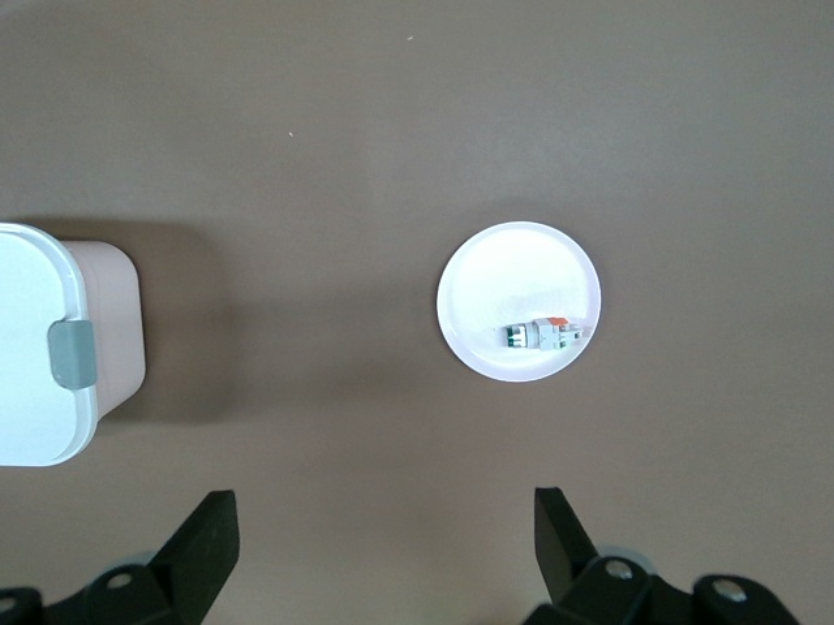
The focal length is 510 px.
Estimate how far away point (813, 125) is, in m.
0.538
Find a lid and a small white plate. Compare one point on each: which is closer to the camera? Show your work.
Lid: pixel (47, 363), depth ≈ 46.8 cm
Small white plate: pixel (519, 272), depth ≈ 58.1 cm
Compare the depths: 46.8 < 58.1
Closer: lid
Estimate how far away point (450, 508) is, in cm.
64.5
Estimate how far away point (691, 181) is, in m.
0.556
